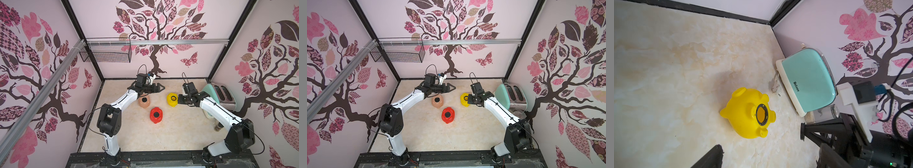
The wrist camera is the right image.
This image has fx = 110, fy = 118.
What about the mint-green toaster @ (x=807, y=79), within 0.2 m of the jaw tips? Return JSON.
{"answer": false}
